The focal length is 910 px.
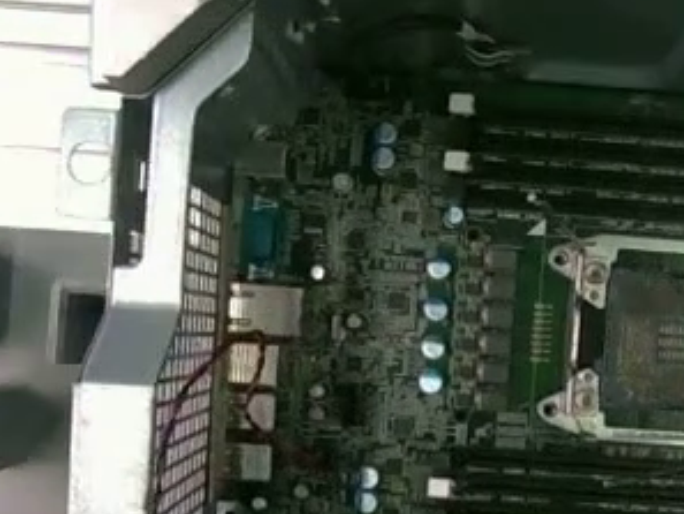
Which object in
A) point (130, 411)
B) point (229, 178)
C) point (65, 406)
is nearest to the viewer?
point (130, 411)

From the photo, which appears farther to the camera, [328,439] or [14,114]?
[14,114]

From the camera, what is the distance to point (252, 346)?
1.033 feet

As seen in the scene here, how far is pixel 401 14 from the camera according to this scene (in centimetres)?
28.6

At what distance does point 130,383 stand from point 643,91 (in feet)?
0.75

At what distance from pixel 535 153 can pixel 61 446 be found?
0.692 feet

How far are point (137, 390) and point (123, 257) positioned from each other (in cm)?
3.4

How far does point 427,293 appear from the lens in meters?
0.34

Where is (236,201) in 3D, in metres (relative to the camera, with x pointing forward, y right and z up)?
(0.328, -0.036, 0.019)

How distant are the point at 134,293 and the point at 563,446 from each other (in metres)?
0.19

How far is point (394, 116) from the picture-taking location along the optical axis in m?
0.34

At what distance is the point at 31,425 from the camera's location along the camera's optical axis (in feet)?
1.18

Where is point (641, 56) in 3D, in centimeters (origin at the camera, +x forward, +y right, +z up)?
(29.6, 9.8, 6.5)

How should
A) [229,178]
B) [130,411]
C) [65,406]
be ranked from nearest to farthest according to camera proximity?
1. [130,411]
2. [229,178]
3. [65,406]

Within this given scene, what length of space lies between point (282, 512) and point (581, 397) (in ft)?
0.39

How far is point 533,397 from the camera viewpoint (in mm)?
331

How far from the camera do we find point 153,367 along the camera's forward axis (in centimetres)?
19.4

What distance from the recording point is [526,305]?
0.33 m

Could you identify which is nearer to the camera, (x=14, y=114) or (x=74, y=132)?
(x=74, y=132)

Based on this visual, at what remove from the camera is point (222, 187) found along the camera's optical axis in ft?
1.01

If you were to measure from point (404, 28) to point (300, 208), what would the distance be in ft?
0.27

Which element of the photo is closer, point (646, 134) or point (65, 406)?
point (646, 134)

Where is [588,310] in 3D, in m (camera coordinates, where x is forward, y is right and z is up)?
(0.330, 0.091, -0.019)
